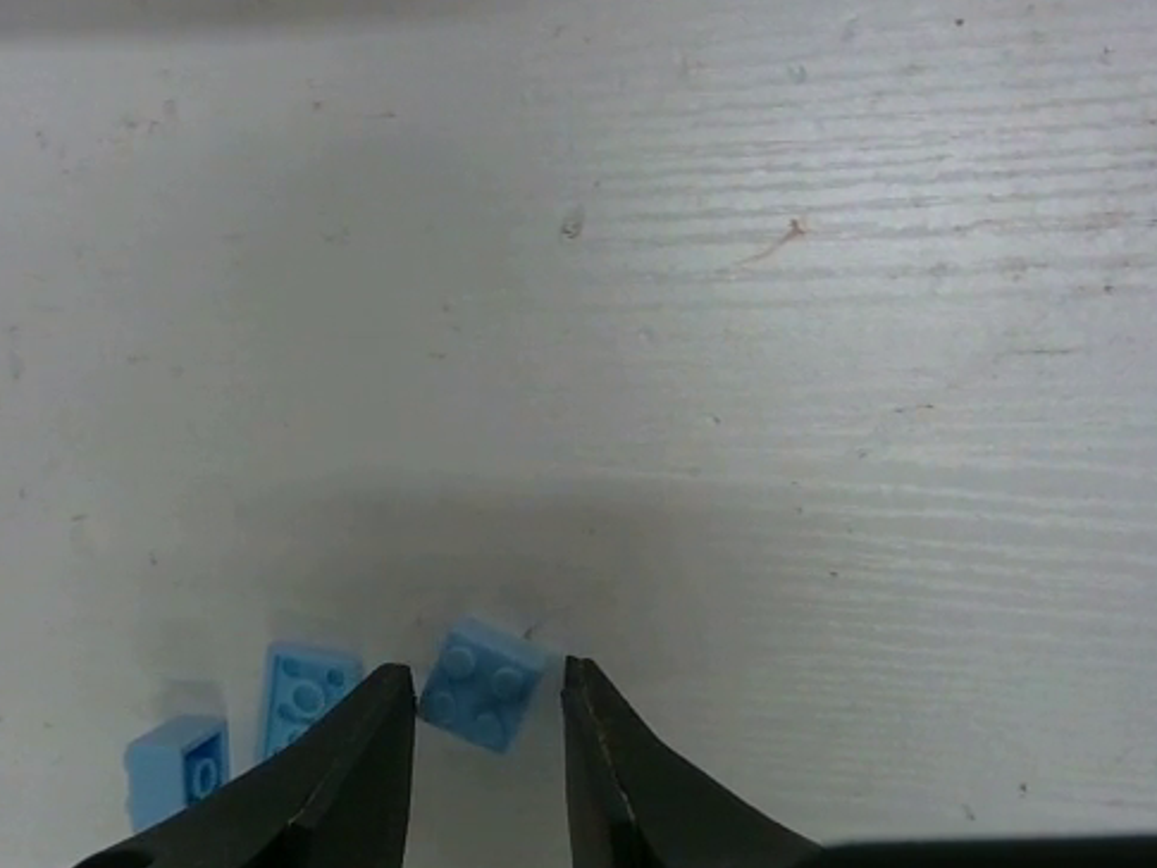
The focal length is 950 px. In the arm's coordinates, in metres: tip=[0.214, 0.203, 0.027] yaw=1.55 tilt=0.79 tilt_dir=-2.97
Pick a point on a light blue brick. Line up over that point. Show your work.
Light blue brick: at (485, 695)
Where the gripper would land: (492, 678)
Offset right in the image ≈ -0.001 m
Offset up in the image ≈ -0.003 m
Image right, in the arm's axes = (cos(yaw), sin(yaw)) = (cos(1.55), sin(1.55)) = (0.021, 1.000)
Image up, in the arm's axes = (-sin(yaw), cos(yaw)) = (-1.000, 0.021)
Move = offset right · image right + offset up · image up = -0.001 · (0.021, 1.000) + (-0.003) · (-1.000, 0.021) = (0.003, -0.001) m
Goal = tip + move = (0.214, 0.203) + (0.003, -0.001) = (0.217, 0.202) m
Length of the move = √(0.003² + (-0.001)²) = 0.003 m
Lined up already (within 0.02 m)? 0.003 < 0.02, so yes
